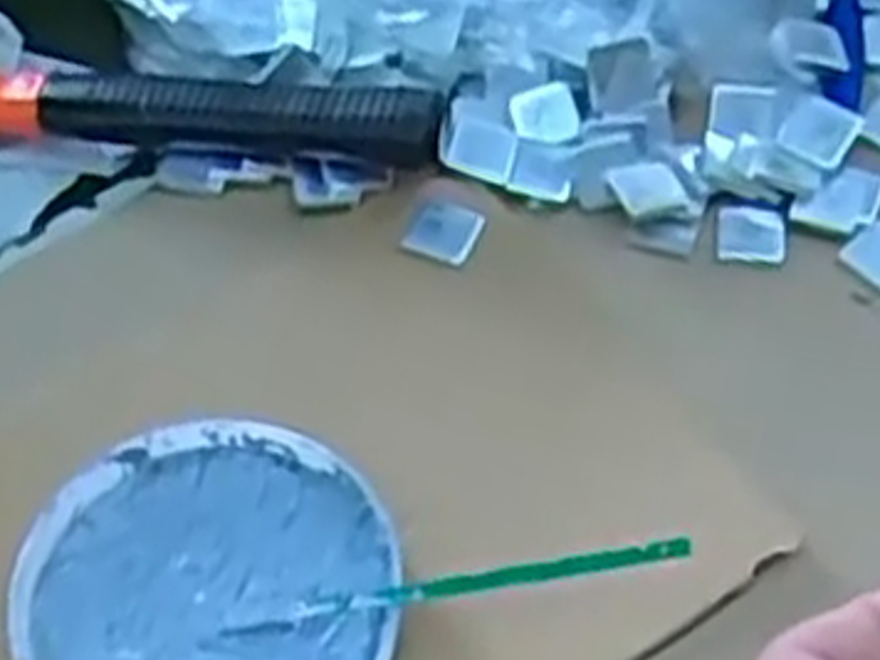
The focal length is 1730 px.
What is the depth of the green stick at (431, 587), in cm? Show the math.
Edge pixels: (223, 628), (692, 545)
Real size ≈ 12.2 cm
Apparent size = √((692 - 223)² + (628 - 545)²) = 476 px
Distance from the camera = focal length · real size / apparent size = 1730 · 12.2 / 476 = 44.3 cm
